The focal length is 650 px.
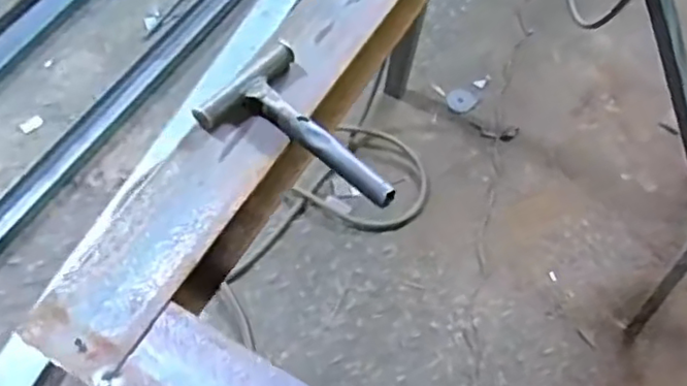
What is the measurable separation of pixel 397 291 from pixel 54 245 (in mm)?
798

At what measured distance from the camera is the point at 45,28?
1815 millimetres

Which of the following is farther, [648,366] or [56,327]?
[648,366]

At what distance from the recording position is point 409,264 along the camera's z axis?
4.917 ft

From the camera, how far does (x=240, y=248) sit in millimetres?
751

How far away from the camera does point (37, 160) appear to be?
1.585 metres

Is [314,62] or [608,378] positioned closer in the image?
[314,62]

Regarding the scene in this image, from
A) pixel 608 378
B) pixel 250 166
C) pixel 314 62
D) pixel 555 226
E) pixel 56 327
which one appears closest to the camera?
pixel 56 327

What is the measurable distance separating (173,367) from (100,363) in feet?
0.219

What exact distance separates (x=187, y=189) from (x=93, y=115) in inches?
43.51

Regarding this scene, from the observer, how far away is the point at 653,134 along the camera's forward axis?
5.848 ft

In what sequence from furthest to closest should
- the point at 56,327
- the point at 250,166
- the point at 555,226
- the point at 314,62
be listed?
the point at 555,226, the point at 314,62, the point at 250,166, the point at 56,327

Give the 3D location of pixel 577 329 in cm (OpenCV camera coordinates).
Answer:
(50.5, 29.6, 141.2)

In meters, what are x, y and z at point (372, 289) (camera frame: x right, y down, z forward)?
(0.067, 0.219, 1.479)

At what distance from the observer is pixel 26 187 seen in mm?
1548

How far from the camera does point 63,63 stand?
1.749 metres

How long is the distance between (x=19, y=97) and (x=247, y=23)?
629 mm

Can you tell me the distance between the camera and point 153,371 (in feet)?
1.943

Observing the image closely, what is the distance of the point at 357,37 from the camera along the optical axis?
2.598ft

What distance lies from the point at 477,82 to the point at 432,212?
0.431 meters

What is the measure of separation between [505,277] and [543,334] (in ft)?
0.478

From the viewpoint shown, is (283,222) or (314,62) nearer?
(314,62)

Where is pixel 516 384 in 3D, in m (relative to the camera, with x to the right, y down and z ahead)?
(0.360, 0.399, 1.360)
